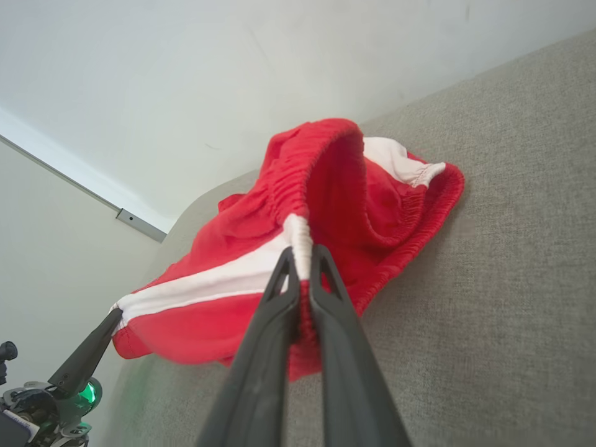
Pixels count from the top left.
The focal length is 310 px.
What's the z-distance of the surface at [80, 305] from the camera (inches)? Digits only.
37.3
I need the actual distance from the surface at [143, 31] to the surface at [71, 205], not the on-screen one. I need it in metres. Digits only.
0.690
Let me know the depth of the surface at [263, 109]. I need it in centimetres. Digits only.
59.0
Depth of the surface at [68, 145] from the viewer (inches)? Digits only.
34.8
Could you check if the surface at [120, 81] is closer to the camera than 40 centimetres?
No
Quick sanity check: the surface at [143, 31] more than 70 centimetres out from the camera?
No
